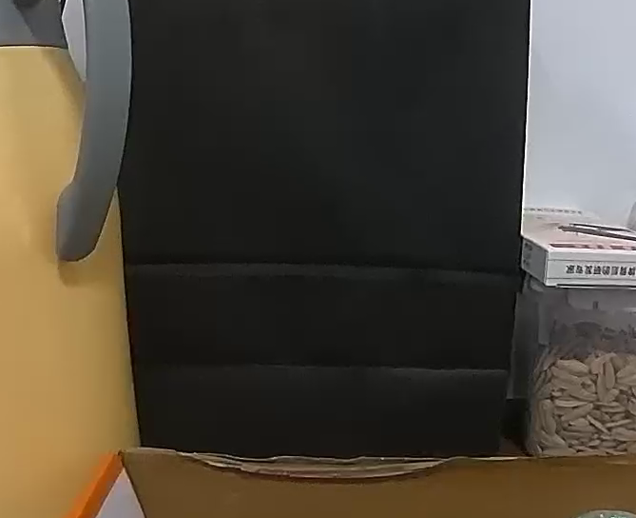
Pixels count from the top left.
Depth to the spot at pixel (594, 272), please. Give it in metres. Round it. 0.38 metres
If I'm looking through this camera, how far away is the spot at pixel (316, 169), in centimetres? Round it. 42 centimetres
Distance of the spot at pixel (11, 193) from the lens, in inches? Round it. 11 inches
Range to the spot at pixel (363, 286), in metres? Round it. 0.43 metres
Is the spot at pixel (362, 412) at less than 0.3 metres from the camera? No
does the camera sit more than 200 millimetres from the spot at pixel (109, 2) Yes
